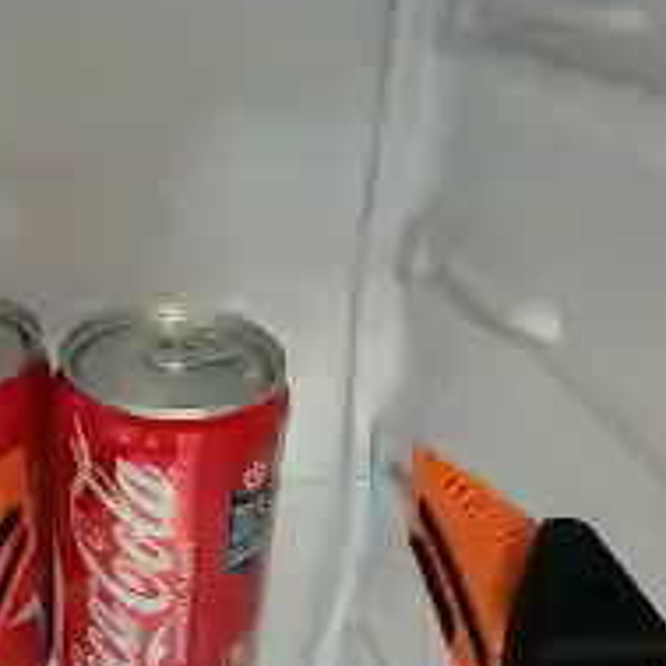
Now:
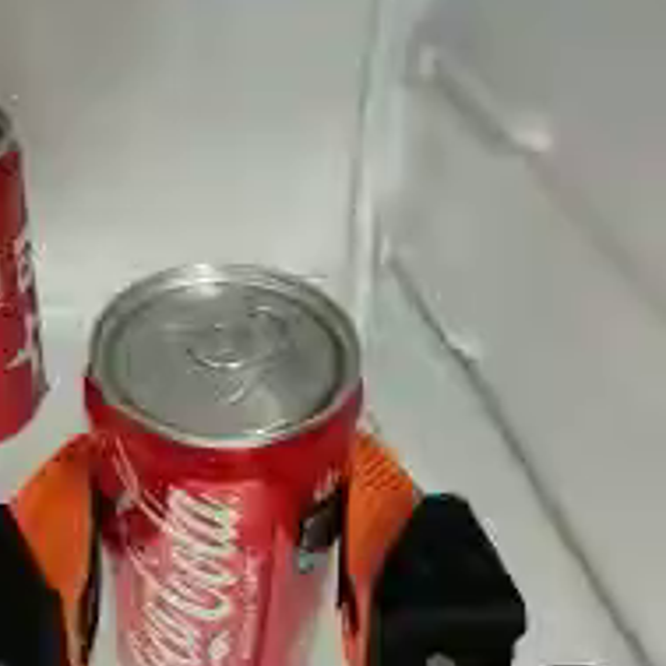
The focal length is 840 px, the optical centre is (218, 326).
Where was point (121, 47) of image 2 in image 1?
[110, 236]
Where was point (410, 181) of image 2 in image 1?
[408, 379]
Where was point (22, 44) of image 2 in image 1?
[9, 229]
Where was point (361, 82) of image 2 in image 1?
[354, 278]
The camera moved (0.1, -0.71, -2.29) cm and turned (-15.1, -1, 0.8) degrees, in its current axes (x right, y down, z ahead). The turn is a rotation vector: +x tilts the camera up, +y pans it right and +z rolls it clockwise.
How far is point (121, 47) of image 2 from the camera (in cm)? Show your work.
Same point in image 1: (110, 236)
Lens distortion: small
Corrected for the turn = (110, 236) rotated by (15.1, 1, -0.8) degrees = (115, 2)
Disparity in y = 2 - 47 = -45 px
Pixels from centre = 2 - 326 = -324 px
Depth = (focal length · move down - pixels from centre · move ahead) / disparity = (840 · (-0.71) - (-324) · (-2.29)) / (-45) = (-596.4 - 741.96) / (-45) = -1338.36 / (-45) = 29.7 cm
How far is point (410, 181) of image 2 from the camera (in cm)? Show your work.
Same point in image 1: (408, 379)
Lens distortion: small
Corrected for the turn = (408, 379) rotated by (15.1, 1, -0.8) degrees = (426, 152)
Disparity in y = 152 - 181 = -29 px
Pixels from centre = 152 - 326 = -174 px
Depth = (focal length · move down - pixels from centre · move ahead) / disparity = (840 · (-0.71) - (-174) · (-2.29)) / (-29) = (-596.4 - 398.46) / (-29) = -994.86 / (-29) = 34.3 cm
